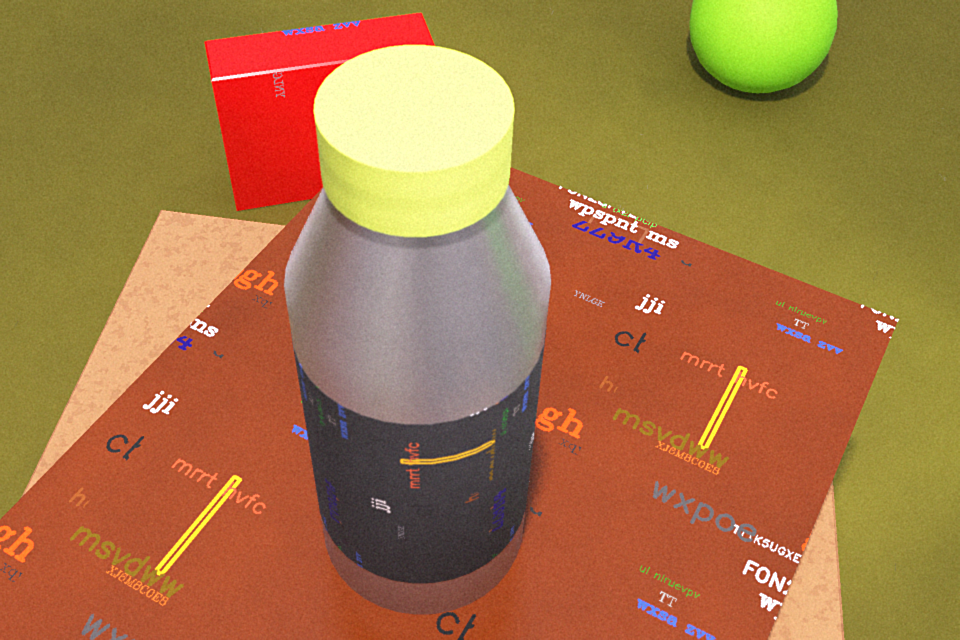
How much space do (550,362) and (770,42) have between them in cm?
27.3

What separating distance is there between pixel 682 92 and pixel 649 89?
0.64 inches

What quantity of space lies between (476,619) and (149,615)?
0.072 m

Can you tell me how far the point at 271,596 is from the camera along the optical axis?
246 mm

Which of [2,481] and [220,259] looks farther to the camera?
[2,481]

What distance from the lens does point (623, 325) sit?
0.986 ft

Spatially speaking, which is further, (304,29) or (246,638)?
(304,29)

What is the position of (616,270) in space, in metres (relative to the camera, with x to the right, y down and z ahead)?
(0.039, -0.014, 0.314)

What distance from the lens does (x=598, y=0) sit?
0.591 m

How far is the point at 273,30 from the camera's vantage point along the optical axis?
56.6 centimetres

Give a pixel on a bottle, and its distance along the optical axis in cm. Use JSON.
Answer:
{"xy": [418, 328], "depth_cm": 17.5}

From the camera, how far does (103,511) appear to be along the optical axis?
0.259 metres

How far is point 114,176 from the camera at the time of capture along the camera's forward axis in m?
0.491

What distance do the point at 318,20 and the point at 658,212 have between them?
0.703 ft

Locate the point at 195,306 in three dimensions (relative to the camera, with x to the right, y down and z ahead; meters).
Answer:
(-0.083, -0.004, 0.321)

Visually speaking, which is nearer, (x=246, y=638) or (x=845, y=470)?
(x=246, y=638)

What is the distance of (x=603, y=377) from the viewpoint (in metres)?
0.289

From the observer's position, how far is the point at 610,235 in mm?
323
